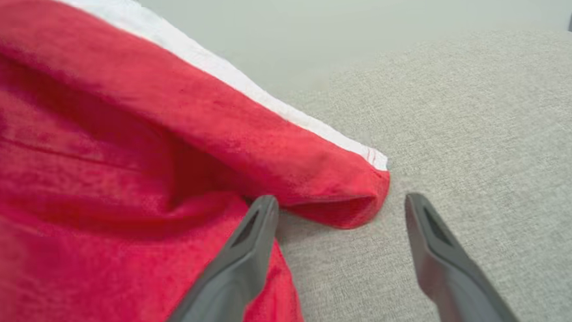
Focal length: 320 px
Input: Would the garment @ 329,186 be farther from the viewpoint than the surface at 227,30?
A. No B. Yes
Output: A
